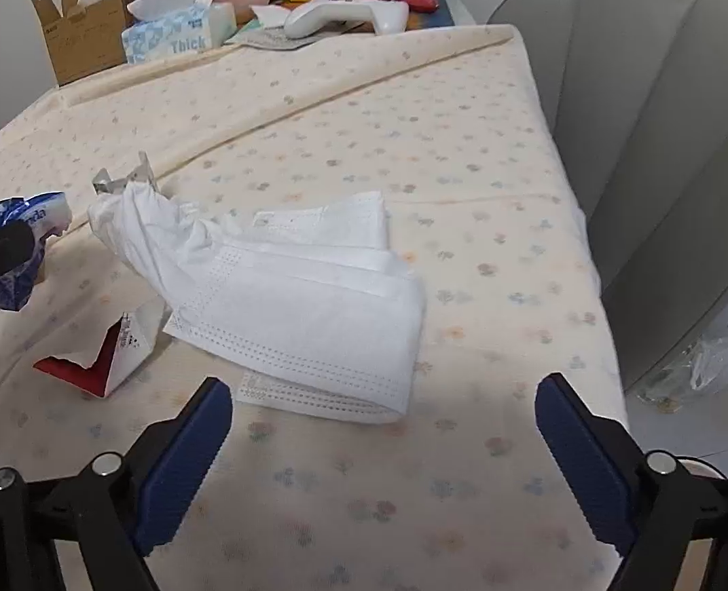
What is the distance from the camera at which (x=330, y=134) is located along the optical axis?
0.925ft

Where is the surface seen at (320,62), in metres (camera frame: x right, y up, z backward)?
(-0.040, 0.204, -0.324)

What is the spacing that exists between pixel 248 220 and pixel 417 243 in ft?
0.311

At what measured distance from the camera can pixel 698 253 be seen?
12.54 inches

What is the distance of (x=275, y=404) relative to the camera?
15.9 centimetres

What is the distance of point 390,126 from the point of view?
28.6 cm

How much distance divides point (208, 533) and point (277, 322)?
0.283 ft

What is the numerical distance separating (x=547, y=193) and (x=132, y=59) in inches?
20.90

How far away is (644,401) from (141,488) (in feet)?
3.612

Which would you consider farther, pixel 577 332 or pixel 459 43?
pixel 459 43

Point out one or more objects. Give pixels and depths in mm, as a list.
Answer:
- white face masks [312,292]: 166 mm
- crumpled white tissue [143,226]: 168 mm

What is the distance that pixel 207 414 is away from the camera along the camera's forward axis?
0.323 ft

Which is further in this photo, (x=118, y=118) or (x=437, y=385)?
(x=118, y=118)

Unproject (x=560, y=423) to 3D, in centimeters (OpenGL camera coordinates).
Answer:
(4.9, -3.3, -9.4)

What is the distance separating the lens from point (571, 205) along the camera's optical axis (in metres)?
0.235

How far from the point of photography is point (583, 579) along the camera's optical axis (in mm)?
106

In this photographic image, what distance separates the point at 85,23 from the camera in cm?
40.8
